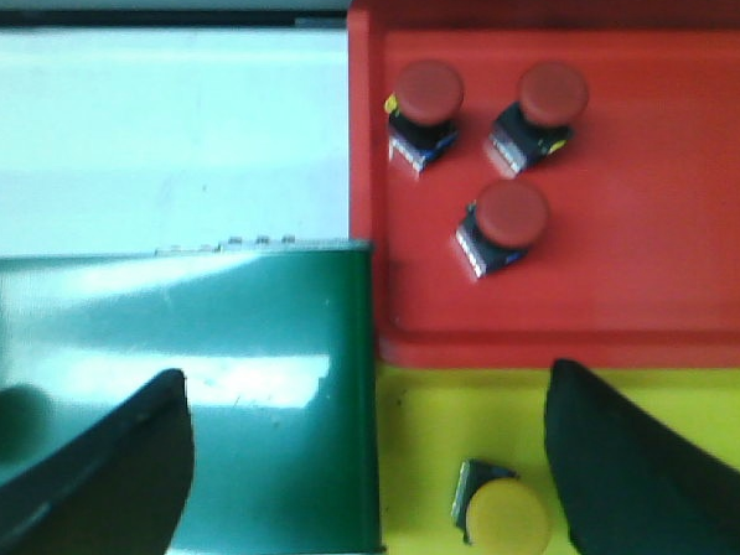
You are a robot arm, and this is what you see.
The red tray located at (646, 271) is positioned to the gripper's right.
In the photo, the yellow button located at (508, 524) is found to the right of the gripper.
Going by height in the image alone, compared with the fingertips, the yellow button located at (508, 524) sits lower.
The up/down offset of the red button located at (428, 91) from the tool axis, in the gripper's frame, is 0.033m up.
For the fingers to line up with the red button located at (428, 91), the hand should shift 0.029m to the right.
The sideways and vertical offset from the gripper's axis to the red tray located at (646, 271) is 0.167m to the right and 0.077m down.
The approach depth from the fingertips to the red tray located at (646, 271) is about 0.249m.
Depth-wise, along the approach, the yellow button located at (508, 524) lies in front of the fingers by 0.116m.
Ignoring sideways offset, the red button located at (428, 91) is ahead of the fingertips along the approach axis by 0.237m.
